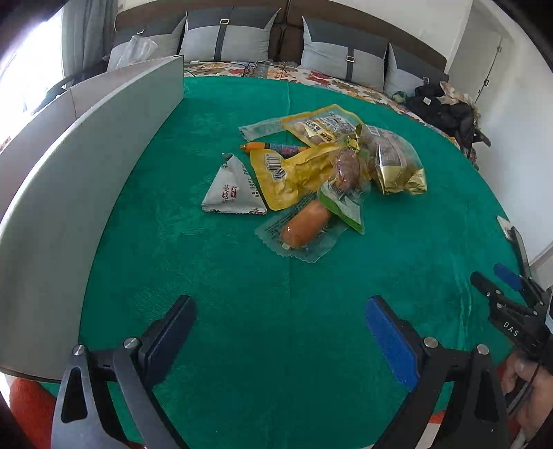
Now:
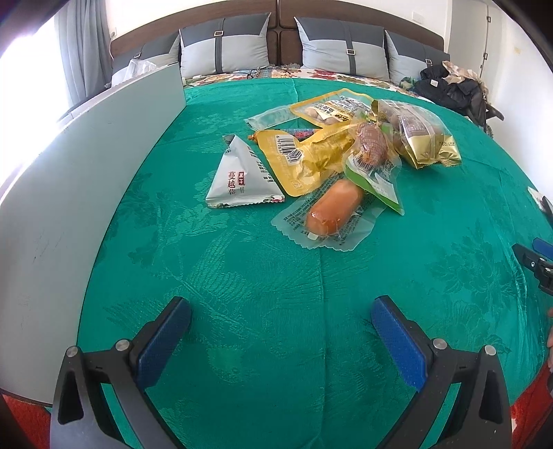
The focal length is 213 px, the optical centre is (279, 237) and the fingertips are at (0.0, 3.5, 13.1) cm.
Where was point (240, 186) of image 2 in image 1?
[232, 198]
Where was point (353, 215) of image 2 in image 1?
[320, 232]
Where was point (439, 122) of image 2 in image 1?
[414, 154]
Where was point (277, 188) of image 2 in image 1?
[261, 202]
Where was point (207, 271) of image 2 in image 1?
[200, 267]
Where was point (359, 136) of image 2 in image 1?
[337, 163]
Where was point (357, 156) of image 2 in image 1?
[332, 182]
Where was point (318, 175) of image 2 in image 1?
[297, 193]
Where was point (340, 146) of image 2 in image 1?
[320, 167]
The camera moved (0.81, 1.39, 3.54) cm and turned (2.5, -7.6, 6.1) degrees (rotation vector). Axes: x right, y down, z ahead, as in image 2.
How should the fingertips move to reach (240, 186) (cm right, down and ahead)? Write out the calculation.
Match in image 1: (232, 198)
Lens distortion: small
Without the rotation = (232, 198) rotated by (-2.5, 7.6, -6.1) degrees = (258, 212)
Shift in y = 212 - 186 = 26 px
Pixels from centre = 212 - 237 = -25 px
Depth = (focal length · move down - pixels from centre · move ahead) / shift = (213 · 1.39 - (-25) · 3.54) / 26 = (296.07 - (-88.5)) / 26 = 384.57 / 26 = 14.8 cm
Right of the camera = (x - centre x) · depth / focal length = (240 - 279) · 14.8 / 213 = -2.7 cm
Down from the camera = (y - centre y) · depth / focal length = (186 - 237) · 14.8 / 213 = -3.5 cm
Offset = (right, down, depth) - fingertips = (-2.7, -3.5, 14.8) - (0.0, 3.5, 13.1) = (-2.7, -7.0, 1.7) cm
Would the fingertips close on that exact spot? no
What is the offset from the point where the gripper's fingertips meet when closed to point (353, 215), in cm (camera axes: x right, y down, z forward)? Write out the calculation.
Match in image 1: (320, 232)
Lens distortion: small
Without the rotation = (320, 232) rotated by (-2.5, 7.6, -6.1) degrees = (350, 235)
Shift in y = 235 - 215 = 20 px
Pixels from centre = 235 - 237 = -2 px
Depth = (focal length · move down - pixels from centre · move ahead) / shift = (213 · 1.39 - (-2) · 3.54) / 20 = (296.07 - (-7.08)) / 20 = 303.15 / 20 = 15.2 cm
Right of the camera ≈ 5.5 cm
Down from the camera ≈ -1.6 cm
Offset = (right, down, depth) - fingertips = (5.5, -1.6, 15.2) - (0.0, 3.5, 13.1) = (5.5, -5.1, 2.1) cm
Would the fingertips close on that exact spot? no
